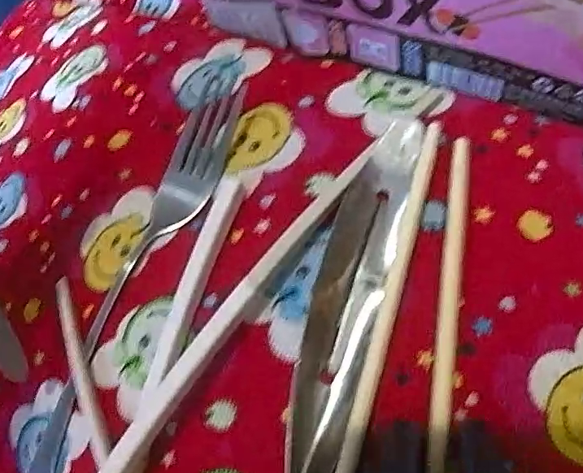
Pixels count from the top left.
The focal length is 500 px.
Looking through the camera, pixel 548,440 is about 0.104 m away.
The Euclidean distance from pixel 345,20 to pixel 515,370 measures 0.126 m.
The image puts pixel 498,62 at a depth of 0.141 m.
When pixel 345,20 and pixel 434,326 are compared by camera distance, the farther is pixel 345,20.
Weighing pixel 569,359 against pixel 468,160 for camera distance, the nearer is pixel 569,359.
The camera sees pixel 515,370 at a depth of 0.114 m.
